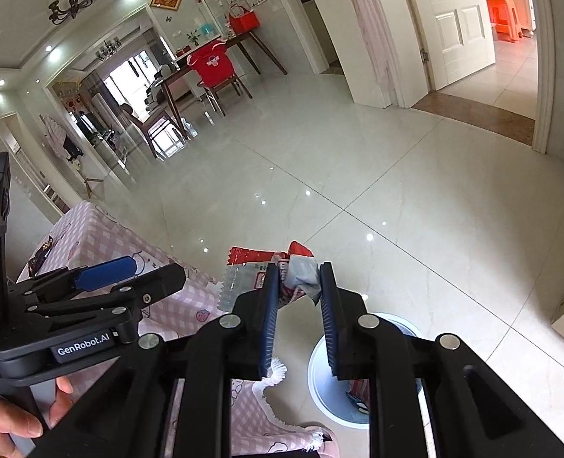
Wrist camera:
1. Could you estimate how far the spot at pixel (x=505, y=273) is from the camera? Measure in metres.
0.59
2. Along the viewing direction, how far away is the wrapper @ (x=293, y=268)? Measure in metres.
0.11
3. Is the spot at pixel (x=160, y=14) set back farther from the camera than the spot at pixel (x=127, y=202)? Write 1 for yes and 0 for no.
1
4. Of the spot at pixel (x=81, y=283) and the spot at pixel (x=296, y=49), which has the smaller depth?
spot at pixel (x=81, y=283)
